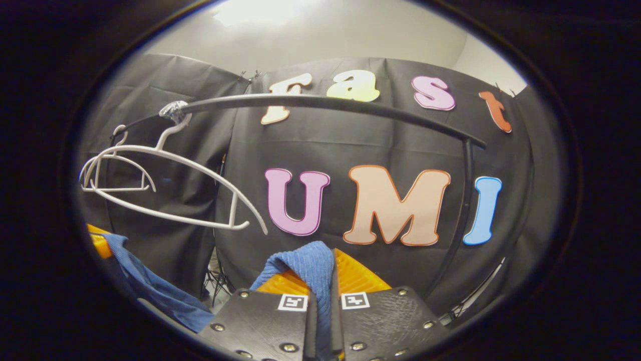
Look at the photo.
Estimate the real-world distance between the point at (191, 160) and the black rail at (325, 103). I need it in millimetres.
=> 802
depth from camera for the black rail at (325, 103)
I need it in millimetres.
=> 156
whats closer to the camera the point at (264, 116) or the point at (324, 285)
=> point at (324, 285)
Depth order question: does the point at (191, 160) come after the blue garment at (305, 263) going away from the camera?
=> Yes.
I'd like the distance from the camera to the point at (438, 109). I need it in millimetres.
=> 422
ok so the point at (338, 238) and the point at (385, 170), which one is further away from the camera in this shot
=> point at (338, 238)
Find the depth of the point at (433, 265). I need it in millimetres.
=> 394
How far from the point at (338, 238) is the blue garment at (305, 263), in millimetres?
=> 474
